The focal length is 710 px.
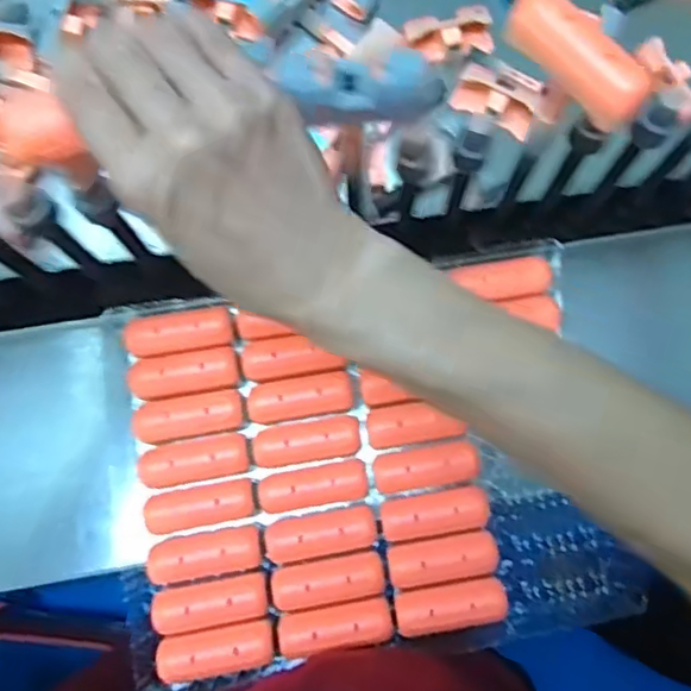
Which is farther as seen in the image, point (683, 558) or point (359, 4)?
point (359, 4)

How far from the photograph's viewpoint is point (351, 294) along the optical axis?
0.273 meters

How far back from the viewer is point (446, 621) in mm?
495

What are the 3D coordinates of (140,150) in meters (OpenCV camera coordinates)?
(-0.073, -0.069, 0.253)

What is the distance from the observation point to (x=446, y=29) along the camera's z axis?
0.591 m

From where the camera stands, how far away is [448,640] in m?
0.508

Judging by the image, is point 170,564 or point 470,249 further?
point 470,249

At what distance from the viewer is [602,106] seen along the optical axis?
333 millimetres

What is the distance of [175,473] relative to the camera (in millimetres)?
506

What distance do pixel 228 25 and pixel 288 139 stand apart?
1.309 feet

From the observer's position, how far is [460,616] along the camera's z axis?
494mm

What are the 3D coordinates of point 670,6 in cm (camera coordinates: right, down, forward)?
(29.5, -30.9, 61.5)

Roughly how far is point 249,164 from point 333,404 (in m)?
0.288

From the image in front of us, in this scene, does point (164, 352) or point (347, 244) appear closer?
point (347, 244)

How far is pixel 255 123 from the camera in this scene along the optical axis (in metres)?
0.252

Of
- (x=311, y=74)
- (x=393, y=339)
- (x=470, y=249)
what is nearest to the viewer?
(x=393, y=339)

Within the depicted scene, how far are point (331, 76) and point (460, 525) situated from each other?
31.9 centimetres

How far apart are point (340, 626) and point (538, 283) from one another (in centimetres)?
28.7

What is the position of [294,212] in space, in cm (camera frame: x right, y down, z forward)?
(-1.9, -5.0, 26.4)

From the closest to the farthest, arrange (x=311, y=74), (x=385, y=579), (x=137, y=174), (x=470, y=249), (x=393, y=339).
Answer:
(x=137, y=174) < (x=393, y=339) < (x=311, y=74) < (x=385, y=579) < (x=470, y=249)

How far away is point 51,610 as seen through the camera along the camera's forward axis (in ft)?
3.929

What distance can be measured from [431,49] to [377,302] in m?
0.422

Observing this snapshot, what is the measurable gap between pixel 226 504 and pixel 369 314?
10.80 inches
